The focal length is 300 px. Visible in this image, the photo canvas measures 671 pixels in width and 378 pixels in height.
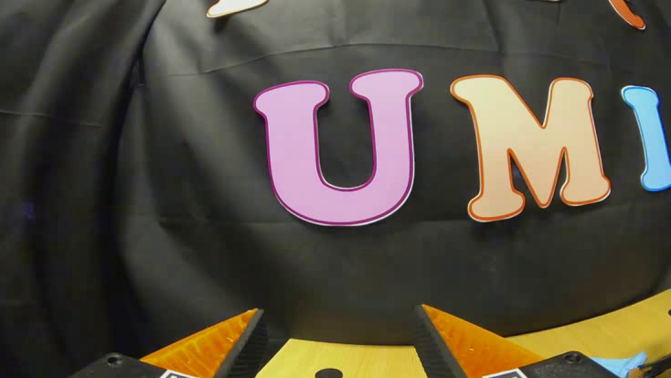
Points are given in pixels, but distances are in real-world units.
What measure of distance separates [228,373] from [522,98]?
60.9cm

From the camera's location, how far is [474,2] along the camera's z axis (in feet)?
1.601

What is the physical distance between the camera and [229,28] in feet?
2.007

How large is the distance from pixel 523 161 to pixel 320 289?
472 millimetres

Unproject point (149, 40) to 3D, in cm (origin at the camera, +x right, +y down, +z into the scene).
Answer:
(-57.7, -51.5, 65.4)

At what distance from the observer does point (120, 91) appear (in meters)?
0.594

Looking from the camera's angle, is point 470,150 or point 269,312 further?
point 269,312

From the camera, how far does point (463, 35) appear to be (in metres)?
0.490

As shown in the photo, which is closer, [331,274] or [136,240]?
[331,274]

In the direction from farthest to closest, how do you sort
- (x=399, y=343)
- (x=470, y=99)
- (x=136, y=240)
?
1. (x=136, y=240)
2. (x=399, y=343)
3. (x=470, y=99)

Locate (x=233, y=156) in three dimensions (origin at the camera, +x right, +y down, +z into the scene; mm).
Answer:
(-211, -77, 575)

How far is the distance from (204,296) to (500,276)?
631 millimetres

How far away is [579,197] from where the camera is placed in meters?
0.415

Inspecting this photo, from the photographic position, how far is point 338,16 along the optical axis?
55.2 cm

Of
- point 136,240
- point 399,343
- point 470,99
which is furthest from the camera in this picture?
point 136,240

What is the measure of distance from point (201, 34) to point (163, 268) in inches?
27.36

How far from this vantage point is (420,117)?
1.623 ft

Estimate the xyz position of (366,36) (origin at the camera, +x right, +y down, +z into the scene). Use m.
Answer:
(0.062, -0.361, 0.531)

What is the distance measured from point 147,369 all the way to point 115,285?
0.751m

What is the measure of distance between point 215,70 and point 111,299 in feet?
2.322

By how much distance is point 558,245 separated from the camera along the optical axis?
0.431 meters

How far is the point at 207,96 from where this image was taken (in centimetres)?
59.7
